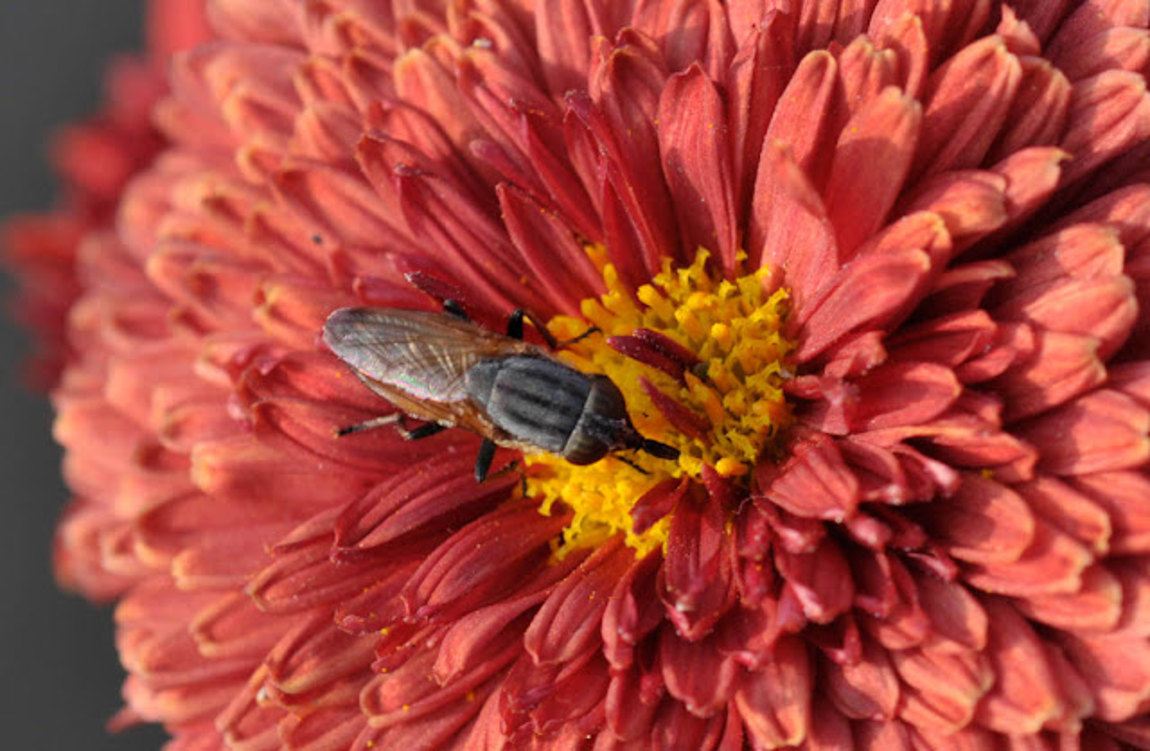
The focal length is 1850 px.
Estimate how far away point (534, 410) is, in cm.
5.2
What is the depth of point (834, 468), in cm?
4.9
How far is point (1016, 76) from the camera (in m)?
0.049
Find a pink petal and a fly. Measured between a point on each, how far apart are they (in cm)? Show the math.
Pink petal: at (755, 96), depth ≈ 5.1 cm
Fly: at (482, 385), depth ≈ 5.3 cm
Difference across the image ≈ 1.1 cm
Depth difference = 5.3 − 5.1 = 0.2 cm
Straight-line distance = √(difference across the image² + depth difference²) = √(1.1² + 0.2²) = 1.1 cm
